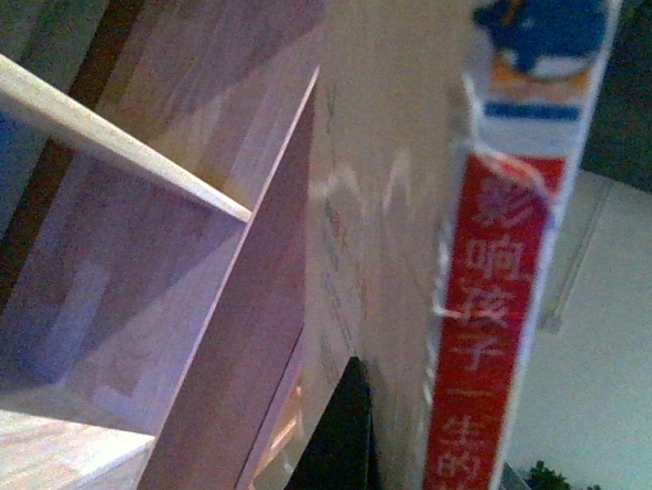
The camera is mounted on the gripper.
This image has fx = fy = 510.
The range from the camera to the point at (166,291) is 67.5 centimetres.
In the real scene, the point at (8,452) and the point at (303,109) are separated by 51.0 centimetres, point to point.
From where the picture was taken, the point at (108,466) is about 55.7 centimetres away.
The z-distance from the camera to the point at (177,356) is 66.3 centimetres.
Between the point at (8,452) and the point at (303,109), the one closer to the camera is the point at (8,452).
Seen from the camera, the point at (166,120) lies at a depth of 70.6 centimetres.
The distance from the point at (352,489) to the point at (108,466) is 59.0 centimetres.
